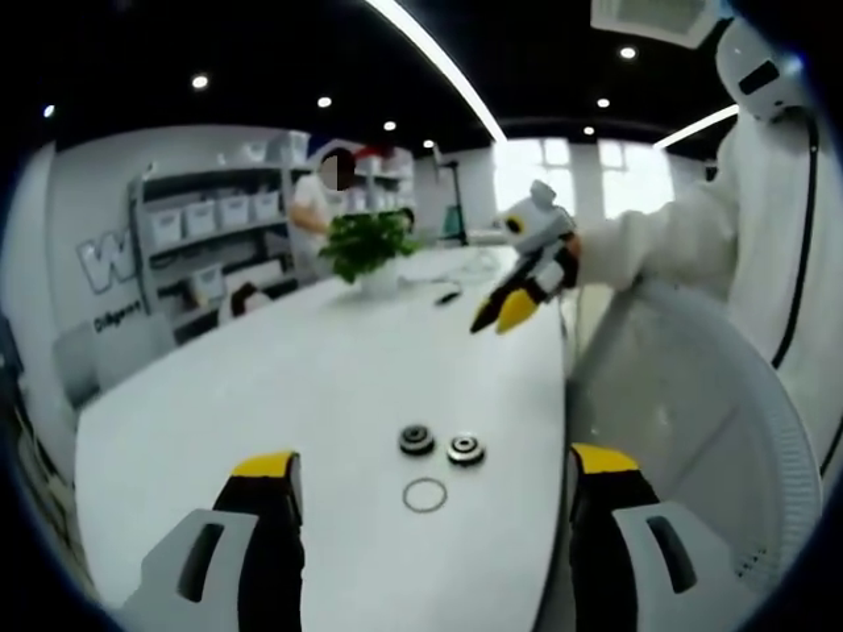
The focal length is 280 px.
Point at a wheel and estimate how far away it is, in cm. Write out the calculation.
Pixel: (418, 441)
Opposite edges: (399, 439), (434, 439)
Span in pixels = 434 − 399 = 35 px
Real span ≈ 4.0 cm
Distance = focal length × real span / span in pixels = 280 × 4.0 / 35 = 32.0 cm
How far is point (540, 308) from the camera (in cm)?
69.7
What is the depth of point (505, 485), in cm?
24.6
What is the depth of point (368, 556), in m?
0.181
